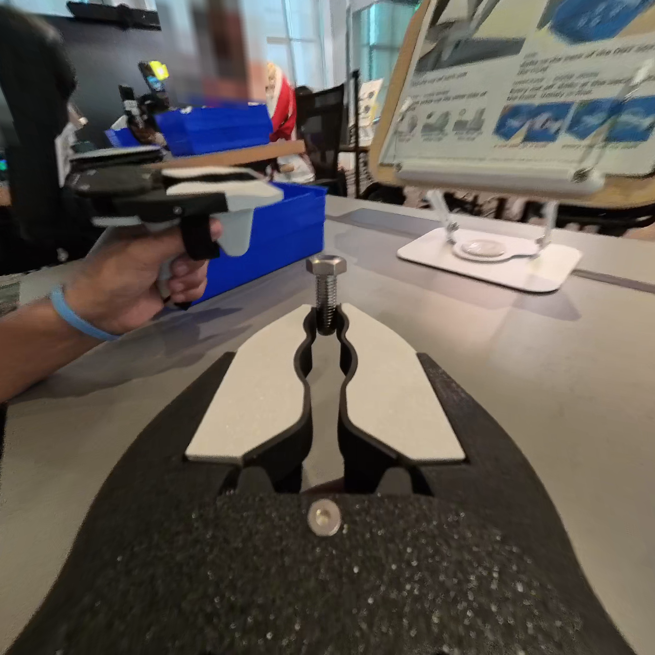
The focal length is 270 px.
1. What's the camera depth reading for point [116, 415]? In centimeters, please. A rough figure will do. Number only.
24
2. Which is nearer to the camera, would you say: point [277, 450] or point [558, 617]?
point [558, 617]
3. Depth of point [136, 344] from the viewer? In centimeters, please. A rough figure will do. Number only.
33
